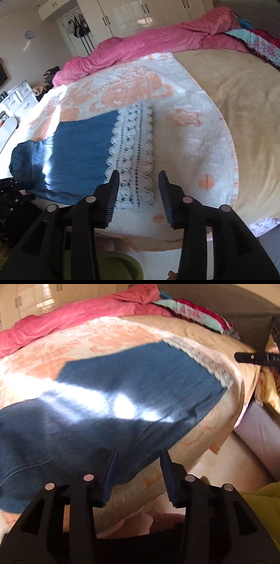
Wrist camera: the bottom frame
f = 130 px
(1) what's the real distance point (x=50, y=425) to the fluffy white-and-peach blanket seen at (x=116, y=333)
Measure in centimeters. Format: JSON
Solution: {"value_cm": 42.2}
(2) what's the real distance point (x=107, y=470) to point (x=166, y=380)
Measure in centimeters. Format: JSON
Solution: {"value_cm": 17.1}
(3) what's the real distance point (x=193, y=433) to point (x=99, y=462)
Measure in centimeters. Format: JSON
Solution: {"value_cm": 13.3}
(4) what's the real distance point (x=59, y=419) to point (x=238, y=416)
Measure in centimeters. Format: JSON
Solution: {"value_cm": 39.0}
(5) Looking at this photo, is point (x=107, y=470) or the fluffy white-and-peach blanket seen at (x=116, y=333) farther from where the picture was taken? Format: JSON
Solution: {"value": "fluffy white-and-peach blanket seen at (x=116, y=333)"}
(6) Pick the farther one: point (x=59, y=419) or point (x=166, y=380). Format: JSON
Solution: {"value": "point (x=166, y=380)"}
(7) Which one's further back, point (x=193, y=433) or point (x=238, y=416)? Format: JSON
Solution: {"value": "point (x=238, y=416)"}
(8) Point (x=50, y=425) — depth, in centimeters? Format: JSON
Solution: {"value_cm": 14.1}
